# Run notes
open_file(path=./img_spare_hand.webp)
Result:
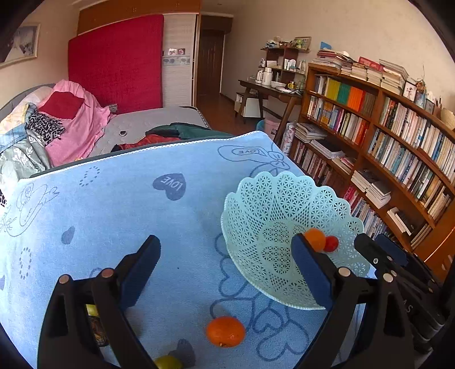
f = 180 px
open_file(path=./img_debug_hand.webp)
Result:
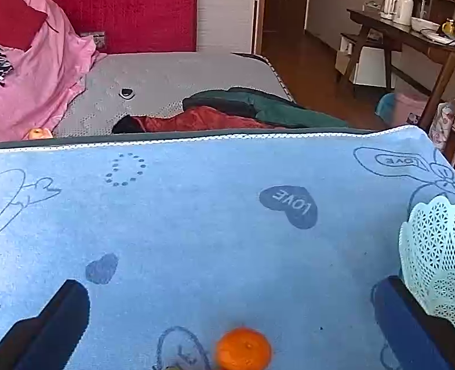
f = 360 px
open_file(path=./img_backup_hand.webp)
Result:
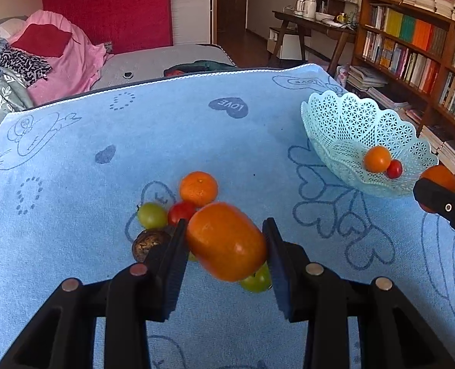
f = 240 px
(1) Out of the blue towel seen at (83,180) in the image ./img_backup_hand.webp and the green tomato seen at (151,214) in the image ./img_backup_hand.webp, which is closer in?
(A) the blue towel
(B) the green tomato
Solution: B
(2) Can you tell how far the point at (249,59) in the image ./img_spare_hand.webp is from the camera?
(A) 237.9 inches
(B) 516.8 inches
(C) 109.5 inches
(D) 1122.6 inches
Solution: C
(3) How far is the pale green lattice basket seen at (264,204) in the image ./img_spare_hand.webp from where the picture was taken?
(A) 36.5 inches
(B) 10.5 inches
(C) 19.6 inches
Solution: B
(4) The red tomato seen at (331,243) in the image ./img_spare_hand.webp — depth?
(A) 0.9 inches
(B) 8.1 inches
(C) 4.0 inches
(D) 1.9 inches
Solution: B
